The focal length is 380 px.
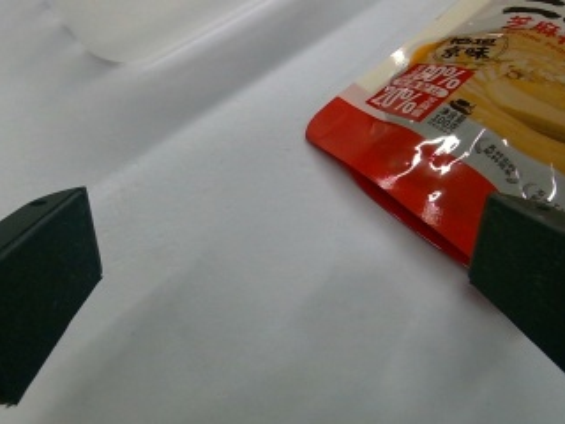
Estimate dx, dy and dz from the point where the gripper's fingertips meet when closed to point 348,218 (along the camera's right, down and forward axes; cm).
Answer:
(1.9, 0.0, 1.7)

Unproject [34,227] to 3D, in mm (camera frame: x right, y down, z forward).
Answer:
(-45, 3, 66)

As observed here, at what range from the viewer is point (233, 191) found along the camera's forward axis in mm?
134

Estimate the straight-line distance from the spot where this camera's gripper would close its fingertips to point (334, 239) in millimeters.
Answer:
20

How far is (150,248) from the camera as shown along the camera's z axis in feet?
0.407

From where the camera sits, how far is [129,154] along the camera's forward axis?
14.1cm

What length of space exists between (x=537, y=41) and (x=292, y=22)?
0.313 feet

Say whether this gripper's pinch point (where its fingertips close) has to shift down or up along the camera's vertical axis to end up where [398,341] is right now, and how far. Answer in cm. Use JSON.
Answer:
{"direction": "down", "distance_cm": 3.5}

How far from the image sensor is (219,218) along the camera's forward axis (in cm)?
12.9

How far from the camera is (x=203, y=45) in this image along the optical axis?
0.168 metres

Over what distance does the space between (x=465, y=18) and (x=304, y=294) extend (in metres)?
0.131

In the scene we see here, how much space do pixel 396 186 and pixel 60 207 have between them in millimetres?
92

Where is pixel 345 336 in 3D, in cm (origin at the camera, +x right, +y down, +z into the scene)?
(1.8, 3.6, 11.1)

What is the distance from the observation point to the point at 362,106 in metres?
0.140

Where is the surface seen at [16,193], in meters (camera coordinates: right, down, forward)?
(-0.098, -0.007, 0.134)

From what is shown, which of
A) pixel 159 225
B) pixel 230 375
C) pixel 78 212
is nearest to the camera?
pixel 78 212

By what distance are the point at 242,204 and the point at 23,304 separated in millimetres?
77

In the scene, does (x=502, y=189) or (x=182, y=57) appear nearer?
(x=502, y=189)

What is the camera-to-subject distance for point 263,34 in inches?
6.70

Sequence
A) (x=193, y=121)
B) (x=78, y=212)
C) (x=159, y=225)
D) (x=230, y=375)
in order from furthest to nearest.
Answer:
(x=193, y=121), (x=159, y=225), (x=230, y=375), (x=78, y=212)

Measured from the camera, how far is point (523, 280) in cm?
7.6

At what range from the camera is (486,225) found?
3.31 inches

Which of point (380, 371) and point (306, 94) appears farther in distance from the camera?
point (306, 94)

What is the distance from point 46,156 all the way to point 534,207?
155 millimetres

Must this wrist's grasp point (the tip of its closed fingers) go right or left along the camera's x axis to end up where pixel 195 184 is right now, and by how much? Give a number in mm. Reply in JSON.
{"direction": "left", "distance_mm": 34}

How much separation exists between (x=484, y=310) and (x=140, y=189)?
11.7 cm
